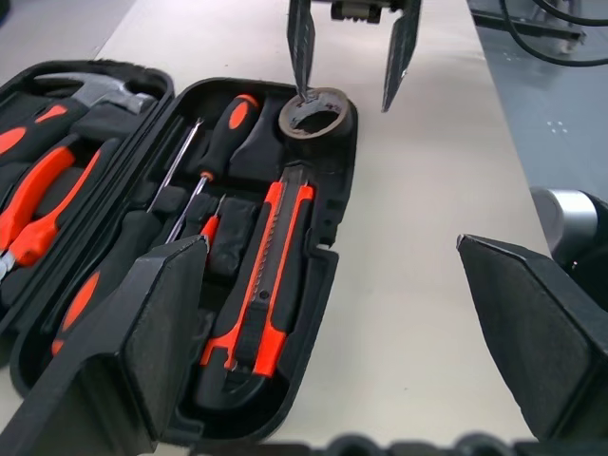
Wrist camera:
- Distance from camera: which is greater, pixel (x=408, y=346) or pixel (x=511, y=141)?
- Pixel (x=511, y=141)
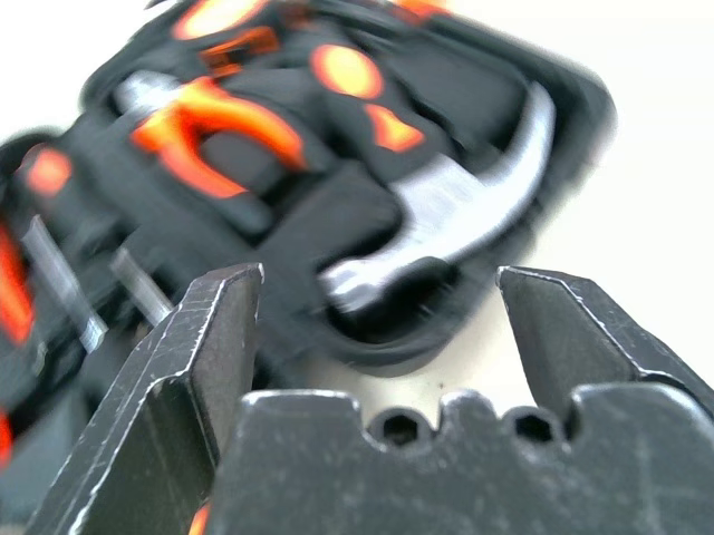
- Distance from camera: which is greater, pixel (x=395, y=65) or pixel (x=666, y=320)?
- Pixel (x=395, y=65)
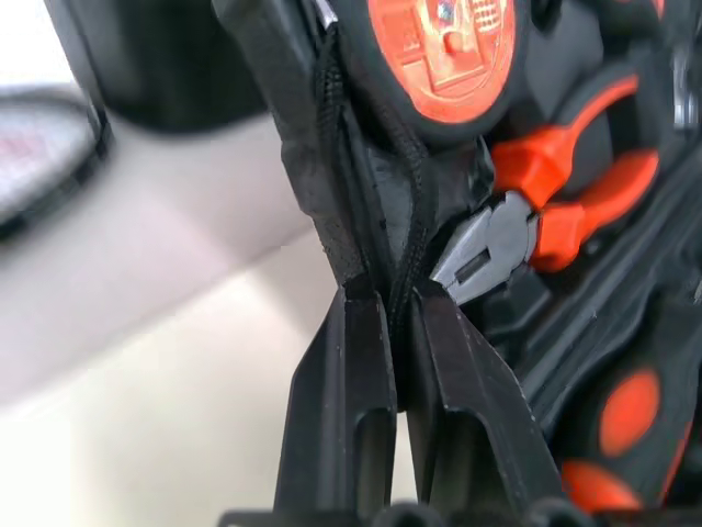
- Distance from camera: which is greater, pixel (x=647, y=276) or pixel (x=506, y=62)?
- Pixel (x=647, y=276)
